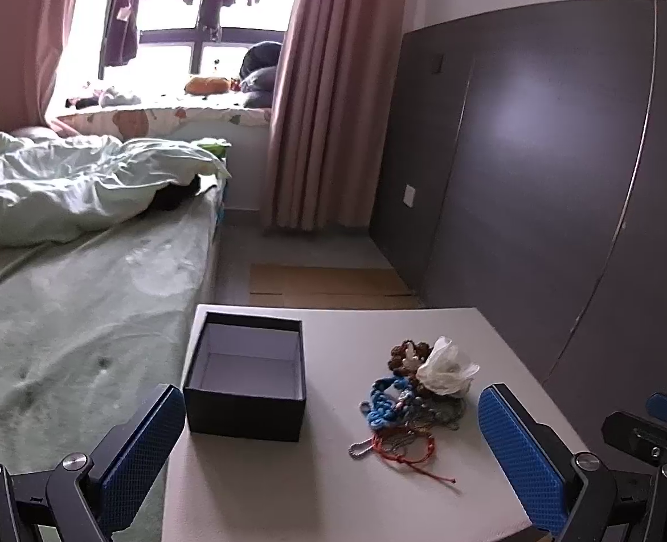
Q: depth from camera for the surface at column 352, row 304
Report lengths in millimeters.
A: 1344 mm
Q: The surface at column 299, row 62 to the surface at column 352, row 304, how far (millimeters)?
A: 1120 mm
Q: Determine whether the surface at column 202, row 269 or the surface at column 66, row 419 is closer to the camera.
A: The surface at column 66, row 419
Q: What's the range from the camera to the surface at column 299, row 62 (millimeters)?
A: 1417 mm
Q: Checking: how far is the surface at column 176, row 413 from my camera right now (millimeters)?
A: 94 mm
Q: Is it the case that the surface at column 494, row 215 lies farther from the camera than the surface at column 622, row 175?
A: Yes
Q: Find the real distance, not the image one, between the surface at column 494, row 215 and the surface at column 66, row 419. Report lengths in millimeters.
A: 1089 mm
